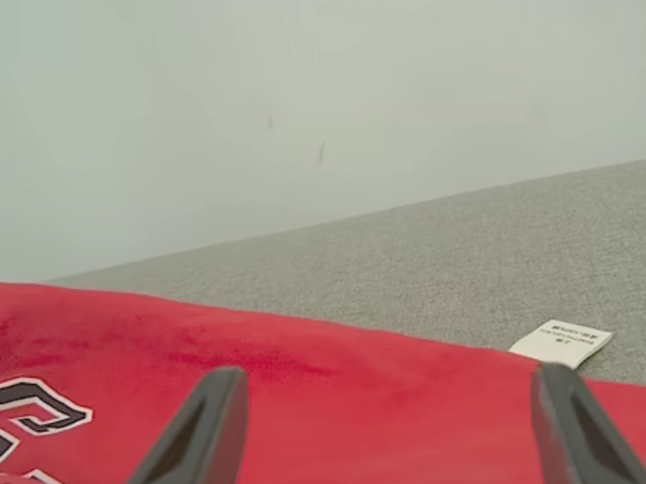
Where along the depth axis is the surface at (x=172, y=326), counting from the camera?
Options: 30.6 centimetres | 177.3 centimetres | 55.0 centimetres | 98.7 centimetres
30.6 centimetres

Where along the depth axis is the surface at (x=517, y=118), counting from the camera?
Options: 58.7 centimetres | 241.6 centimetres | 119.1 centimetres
58.7 centimetres

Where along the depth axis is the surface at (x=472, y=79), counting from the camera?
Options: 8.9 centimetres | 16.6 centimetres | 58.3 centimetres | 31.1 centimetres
58.3 centimetres

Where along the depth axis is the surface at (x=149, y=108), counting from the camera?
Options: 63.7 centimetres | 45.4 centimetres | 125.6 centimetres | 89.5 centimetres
63.7 centimetres

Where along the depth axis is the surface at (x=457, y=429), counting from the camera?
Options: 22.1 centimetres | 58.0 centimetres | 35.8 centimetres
22.1 centimetres

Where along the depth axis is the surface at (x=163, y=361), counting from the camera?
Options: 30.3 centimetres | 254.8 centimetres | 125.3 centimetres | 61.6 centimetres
30.3 centimetres

